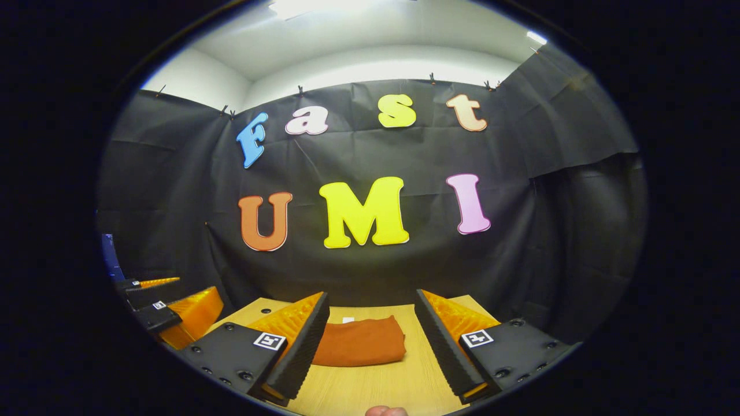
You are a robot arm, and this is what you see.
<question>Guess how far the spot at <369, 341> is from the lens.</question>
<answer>0.524 m</answer>
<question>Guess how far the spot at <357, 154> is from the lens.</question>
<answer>0.761 m</answer>
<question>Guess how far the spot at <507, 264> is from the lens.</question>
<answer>0.681 m</answer>
